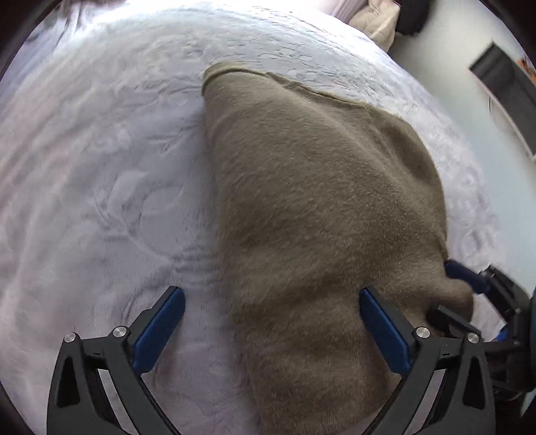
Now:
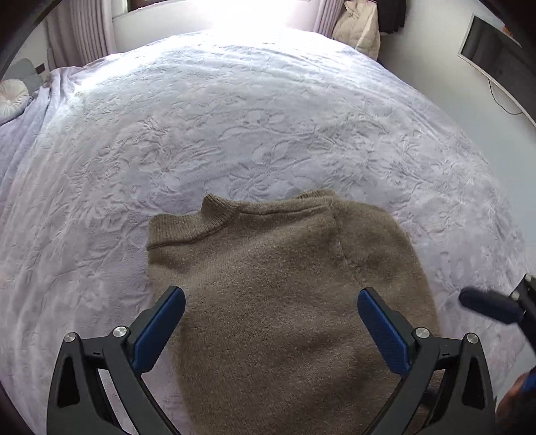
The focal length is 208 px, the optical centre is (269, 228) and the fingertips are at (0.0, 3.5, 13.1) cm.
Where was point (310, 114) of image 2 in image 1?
[332, 63]
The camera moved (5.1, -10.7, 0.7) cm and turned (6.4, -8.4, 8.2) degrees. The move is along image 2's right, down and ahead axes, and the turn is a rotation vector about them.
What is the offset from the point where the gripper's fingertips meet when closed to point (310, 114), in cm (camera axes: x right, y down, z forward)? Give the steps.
Same point in image 1: (332, 63)
Lens distortion: too large to triangulate
Depth by eye ≈ 28.1 cm
Right of the camera ≈ 6.3 cm
Down from the camera ≈ -17.6 cm
Offset = (right, down, depth) - fingertips = (6.3, -17.6, 28.1) - (0.0, 3.5, 13.1) = (6.3, -21.1, 15.0) cm
Between the fingers? no
